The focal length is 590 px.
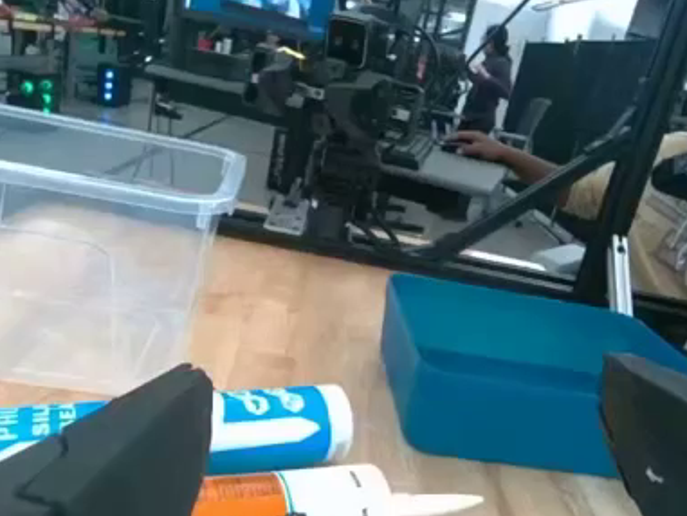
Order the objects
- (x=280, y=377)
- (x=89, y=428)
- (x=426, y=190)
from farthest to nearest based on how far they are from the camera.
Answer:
1. (x=426, y=190)
2. (x=280, y=377)
3. (x=89, y=428)

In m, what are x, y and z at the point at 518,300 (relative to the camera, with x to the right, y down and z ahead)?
(0.168, 0.041, 0.558)

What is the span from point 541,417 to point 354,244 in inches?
16.25

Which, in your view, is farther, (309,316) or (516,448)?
(309,316)

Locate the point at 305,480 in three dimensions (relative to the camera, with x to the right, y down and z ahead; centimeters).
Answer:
(-1.9, 11.0, 28.7)

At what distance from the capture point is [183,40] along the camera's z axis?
1.253 meters

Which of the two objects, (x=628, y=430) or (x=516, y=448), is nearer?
(x=628, y=430)

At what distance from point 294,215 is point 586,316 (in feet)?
1.344

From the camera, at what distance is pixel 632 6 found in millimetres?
3939

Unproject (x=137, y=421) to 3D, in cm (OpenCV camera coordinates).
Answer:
(-2.8, 2.2, 7.8)

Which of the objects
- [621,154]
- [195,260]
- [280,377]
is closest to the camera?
[195,260]

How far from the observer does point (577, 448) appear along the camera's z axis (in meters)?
0.405

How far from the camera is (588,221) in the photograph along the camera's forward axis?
0.824m

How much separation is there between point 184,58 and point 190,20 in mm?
81

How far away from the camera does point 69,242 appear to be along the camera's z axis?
34.9cm

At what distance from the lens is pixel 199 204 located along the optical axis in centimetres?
33.7

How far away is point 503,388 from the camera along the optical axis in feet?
1.259

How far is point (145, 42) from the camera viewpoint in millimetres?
4602

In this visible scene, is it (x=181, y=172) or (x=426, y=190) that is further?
(x=426, y=190)

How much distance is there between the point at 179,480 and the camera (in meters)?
0.088

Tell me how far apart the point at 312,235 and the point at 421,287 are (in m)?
0.254

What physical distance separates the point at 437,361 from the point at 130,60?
476.2cm

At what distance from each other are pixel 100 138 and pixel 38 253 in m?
0.184
